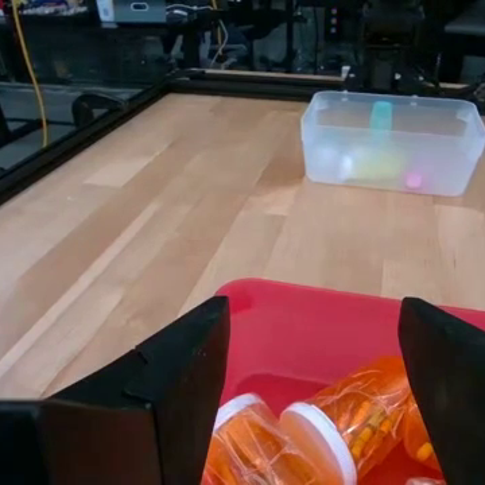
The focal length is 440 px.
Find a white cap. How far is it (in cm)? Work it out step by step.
Location: (309, 429)
Edge pixels: (307, 457), (337, 431)
Apparent span = √((337 - 307)² + (457 - 431)²) = 40 px
Physical span ≈ 1.7 cm
Depth = focal length · physical span / apparent span = 440 · 1.7 / 40 = 18.7 cm
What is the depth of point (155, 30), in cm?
193.5
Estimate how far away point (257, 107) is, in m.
0.69
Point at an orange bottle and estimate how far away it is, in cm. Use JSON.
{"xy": [342, 425], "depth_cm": 19.2}
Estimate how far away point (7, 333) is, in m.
0.29
